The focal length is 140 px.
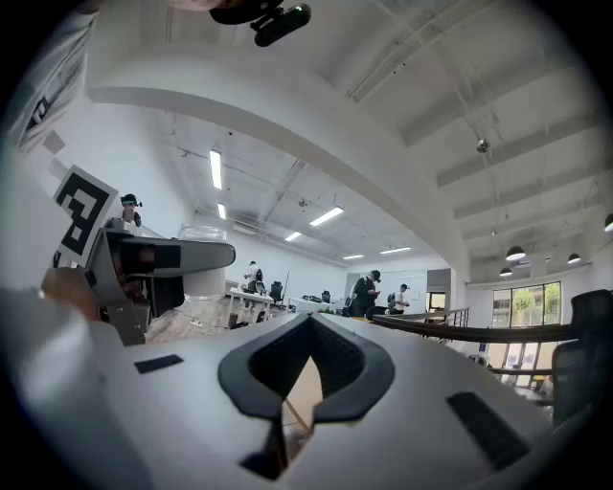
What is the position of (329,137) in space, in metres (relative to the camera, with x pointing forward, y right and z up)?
(1.073, 0.173, 0.910)

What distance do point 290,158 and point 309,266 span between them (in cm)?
533.3

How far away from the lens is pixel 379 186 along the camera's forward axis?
1282 millimetres

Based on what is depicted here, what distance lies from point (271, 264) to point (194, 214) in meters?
4.136

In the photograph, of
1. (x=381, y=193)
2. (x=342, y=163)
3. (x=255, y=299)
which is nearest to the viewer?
(x=342, y=163)

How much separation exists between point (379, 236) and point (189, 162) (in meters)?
7.252

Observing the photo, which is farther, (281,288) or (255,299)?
(281,288)

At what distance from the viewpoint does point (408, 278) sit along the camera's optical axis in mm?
5413

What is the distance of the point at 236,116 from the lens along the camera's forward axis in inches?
31.94

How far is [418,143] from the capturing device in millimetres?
1796

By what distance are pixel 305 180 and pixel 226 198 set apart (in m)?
3.013

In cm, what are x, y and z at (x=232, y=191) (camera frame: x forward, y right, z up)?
(418.6, -249.1, 165.4)

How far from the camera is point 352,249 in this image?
24.115ft

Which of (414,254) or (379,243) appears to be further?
(379,243)

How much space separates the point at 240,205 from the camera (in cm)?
494.0

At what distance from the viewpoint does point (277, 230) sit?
6515 mm

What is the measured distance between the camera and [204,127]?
80.84 inches

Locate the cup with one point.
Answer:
(203, 233)
